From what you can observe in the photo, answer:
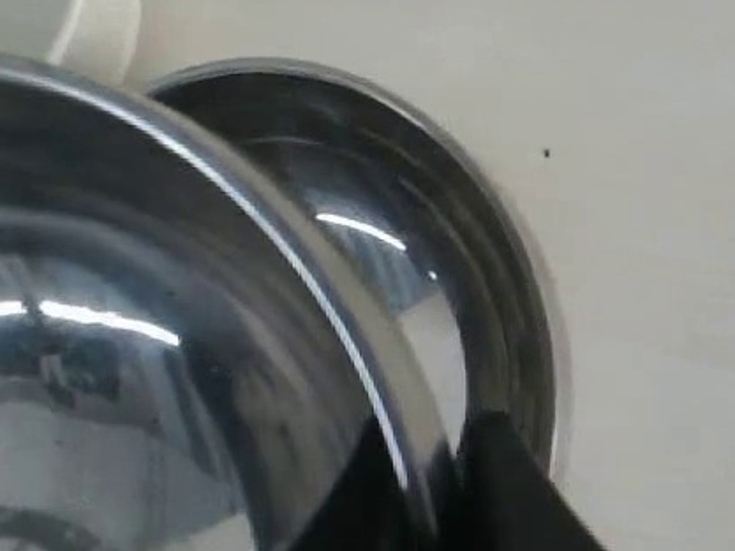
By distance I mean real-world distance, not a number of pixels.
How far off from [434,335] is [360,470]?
129 millimetres

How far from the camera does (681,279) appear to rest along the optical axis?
0.669 ft

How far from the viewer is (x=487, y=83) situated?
23.0 cm

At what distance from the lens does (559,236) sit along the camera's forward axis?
0.217 meters

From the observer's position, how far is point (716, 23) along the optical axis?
0.677 ft

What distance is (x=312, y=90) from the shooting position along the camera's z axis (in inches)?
9.85

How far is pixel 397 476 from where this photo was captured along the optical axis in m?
0.097

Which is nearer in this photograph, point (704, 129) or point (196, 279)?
point (196, 279)

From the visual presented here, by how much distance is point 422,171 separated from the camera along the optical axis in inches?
9.23

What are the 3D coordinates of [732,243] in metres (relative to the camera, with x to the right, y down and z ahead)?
(0.086, -0.007, 0.200)

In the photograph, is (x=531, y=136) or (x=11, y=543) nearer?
(x=11, y=543)

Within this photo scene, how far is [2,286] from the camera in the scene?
0.500 feet

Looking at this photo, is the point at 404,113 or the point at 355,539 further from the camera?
the point at 404,113

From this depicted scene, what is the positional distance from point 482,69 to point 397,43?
1.07 inches

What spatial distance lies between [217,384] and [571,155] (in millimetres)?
116

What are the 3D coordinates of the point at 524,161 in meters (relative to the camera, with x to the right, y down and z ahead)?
(0.041, -0.030, 0.224)

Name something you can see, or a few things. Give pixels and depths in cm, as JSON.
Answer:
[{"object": "held steel bowl", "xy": [96, 358], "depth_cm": 15.0}]

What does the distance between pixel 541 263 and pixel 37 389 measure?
122 mm
